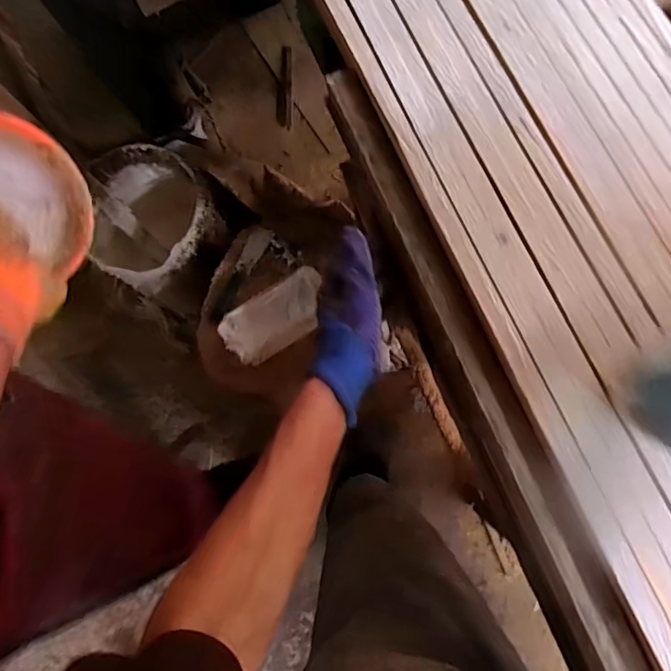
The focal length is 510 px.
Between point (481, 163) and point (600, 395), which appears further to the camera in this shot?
point (481, 163)

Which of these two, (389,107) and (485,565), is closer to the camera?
(389,107)

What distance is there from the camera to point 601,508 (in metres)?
0.374

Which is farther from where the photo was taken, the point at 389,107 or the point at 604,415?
the point at 389,107

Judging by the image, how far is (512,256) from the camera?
43.1cm

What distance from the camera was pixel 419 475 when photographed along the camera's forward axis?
1240 mm

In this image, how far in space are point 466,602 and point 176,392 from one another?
3.235ft

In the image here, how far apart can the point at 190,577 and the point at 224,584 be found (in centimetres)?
2.4

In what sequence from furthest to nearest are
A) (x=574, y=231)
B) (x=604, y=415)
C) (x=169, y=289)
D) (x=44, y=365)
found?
(x=44, y=365)
(x=169, y=289)
(x=574, y=231)
(x=604, y=415)

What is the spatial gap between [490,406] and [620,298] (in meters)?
0.138

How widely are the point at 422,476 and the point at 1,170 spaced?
3.363 feet

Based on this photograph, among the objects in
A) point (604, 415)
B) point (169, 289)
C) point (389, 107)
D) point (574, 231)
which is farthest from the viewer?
point (169, 289)

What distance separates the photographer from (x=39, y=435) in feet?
1.201

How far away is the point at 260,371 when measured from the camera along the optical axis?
1.000 m

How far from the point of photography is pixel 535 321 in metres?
0.415

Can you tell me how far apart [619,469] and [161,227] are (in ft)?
3.702

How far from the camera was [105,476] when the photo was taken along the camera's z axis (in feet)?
1.882

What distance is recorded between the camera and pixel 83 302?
139.5 cm

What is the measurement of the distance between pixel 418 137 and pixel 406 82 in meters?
0.063

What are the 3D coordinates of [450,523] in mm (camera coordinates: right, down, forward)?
(280, 457, 1211)

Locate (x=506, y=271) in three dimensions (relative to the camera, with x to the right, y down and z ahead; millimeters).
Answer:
(146, -54, 429)

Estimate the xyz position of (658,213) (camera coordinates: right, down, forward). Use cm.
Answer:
(27.5, -10.4, 42.3)

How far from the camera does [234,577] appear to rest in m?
0.357
